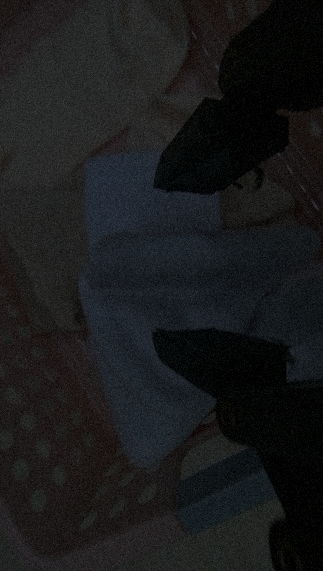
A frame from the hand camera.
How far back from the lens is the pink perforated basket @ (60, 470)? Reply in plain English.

The depth is 0.144 meters.

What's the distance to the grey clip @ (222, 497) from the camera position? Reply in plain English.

I'd say 0.098 meters.

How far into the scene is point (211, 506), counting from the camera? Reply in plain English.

0.099 meters.

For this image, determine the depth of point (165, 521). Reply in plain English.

0.102 meters.

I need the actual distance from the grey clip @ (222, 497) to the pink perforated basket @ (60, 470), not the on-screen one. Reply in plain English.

My estimate is 0.087 meters.

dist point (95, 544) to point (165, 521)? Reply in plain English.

About 0.030 meters apart.

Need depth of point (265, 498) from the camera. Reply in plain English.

About 0.095 meters.

